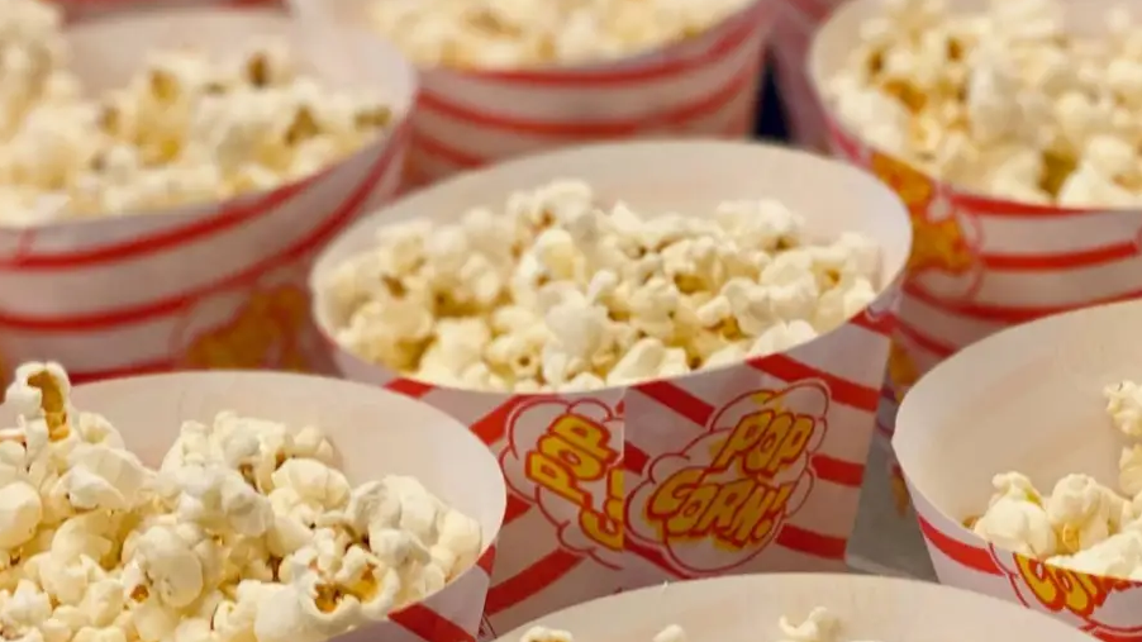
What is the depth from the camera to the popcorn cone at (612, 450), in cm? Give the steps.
Edge pixels: (315, 271), (905, 271)
Actual size across the line of sight ~ 10.1 cm
Size in the image = 905 - 315 = 590 px
Focal length ~ 3060 px
Depth = focal length * actual size / size in the image = 3060 * 10.1 / 590 = 52.4 cm
